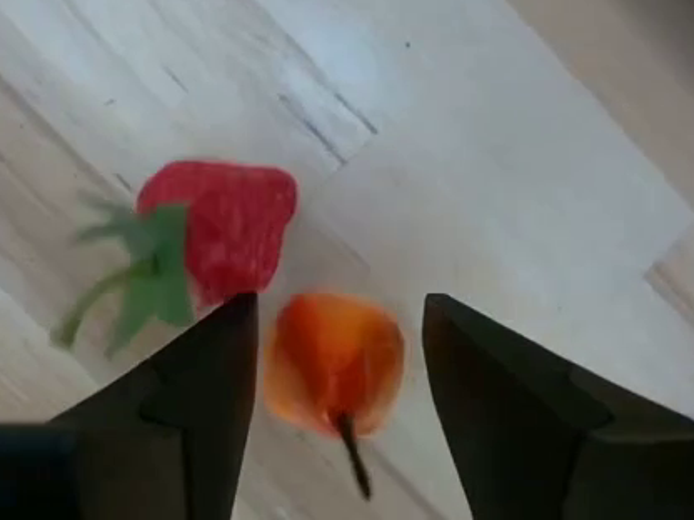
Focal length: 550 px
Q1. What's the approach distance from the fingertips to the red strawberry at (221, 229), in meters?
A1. 0.010

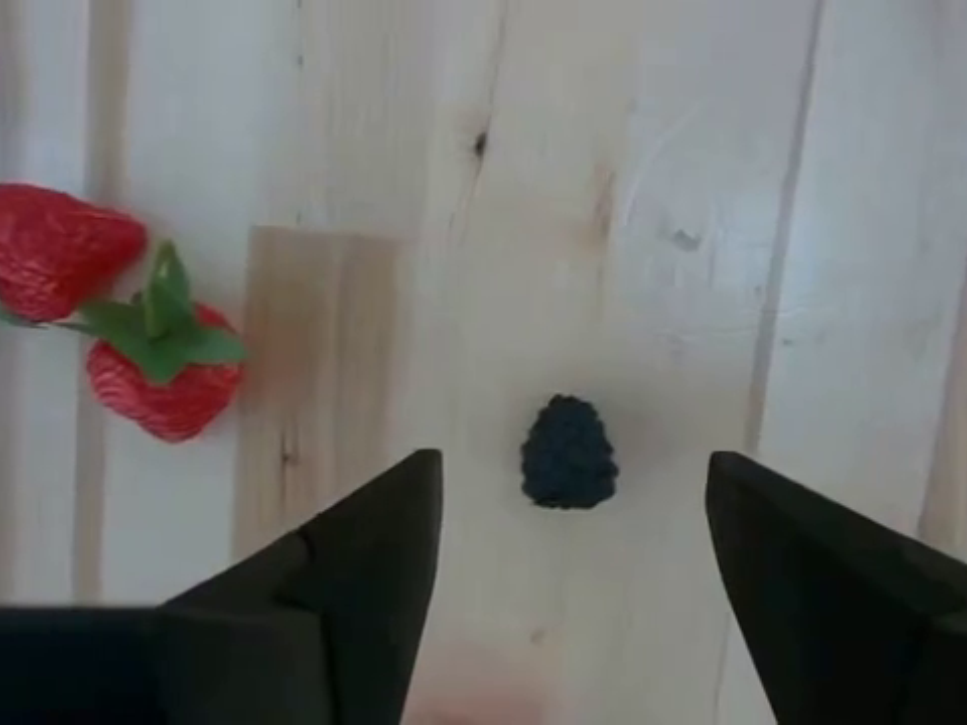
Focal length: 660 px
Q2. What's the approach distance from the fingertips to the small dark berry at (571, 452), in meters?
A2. 0.039

